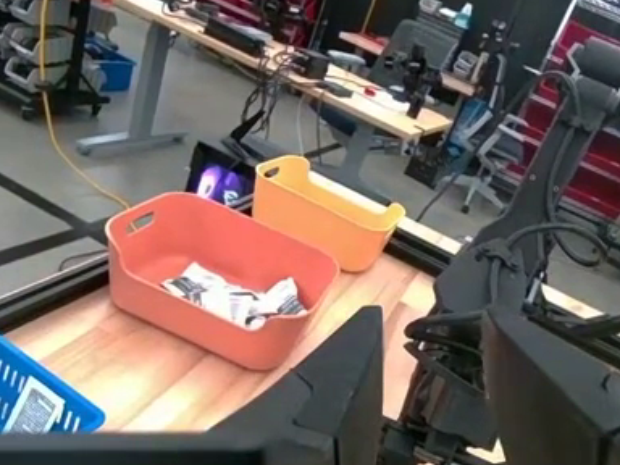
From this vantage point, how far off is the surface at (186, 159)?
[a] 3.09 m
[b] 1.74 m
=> [a]
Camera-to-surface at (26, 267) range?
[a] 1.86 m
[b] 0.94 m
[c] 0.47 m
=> [a]
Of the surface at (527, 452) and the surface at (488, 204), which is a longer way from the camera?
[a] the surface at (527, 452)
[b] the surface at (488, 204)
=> [b]
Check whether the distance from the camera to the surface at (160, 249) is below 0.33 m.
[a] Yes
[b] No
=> [b]
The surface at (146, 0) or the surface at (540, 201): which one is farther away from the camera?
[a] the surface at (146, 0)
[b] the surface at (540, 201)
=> [a]
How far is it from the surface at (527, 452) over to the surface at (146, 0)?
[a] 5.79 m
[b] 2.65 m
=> [b]
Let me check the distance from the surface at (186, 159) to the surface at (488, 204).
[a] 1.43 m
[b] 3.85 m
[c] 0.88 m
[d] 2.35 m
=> [d]
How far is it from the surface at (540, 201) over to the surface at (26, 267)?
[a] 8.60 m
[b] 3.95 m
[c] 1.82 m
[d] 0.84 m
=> [c]
